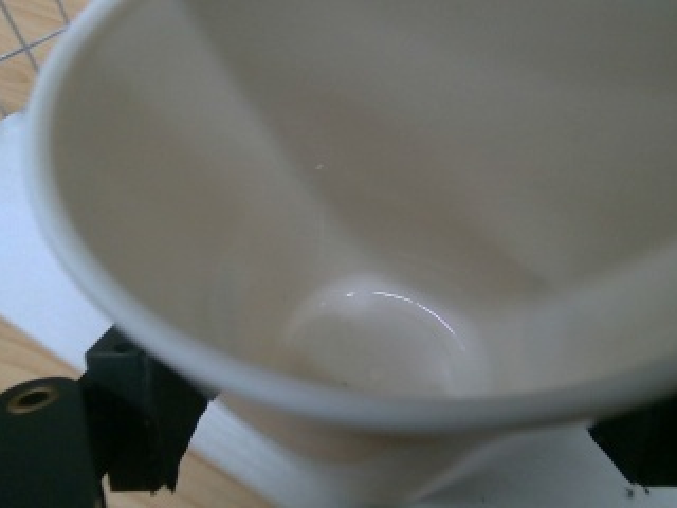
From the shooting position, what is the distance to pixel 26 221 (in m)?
0.17

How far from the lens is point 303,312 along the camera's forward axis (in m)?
0.14

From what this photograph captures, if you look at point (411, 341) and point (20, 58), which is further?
point (20, 58)

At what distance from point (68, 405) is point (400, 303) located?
0.10 m

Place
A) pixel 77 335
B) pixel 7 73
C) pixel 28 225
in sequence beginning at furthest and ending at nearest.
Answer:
pixel 7 73 → pixel 28 225 → pixel 77 335

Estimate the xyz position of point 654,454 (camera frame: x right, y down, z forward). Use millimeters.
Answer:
(49, 31, 71)

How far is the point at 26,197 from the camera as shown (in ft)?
0.58

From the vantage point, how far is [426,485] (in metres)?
0.12

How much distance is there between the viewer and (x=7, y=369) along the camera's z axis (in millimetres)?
151

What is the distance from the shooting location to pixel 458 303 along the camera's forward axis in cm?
13.3

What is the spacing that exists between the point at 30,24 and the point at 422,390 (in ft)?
1.10

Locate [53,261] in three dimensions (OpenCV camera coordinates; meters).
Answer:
(-0.100, 0.003, 0.160)

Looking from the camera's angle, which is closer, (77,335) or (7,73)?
(77,335)

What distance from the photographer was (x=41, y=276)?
15.6cm

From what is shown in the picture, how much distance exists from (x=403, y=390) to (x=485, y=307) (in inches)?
1.32

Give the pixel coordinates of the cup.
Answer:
(367,212)

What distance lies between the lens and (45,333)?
0.14 metres

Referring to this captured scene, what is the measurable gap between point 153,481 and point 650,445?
0.08m
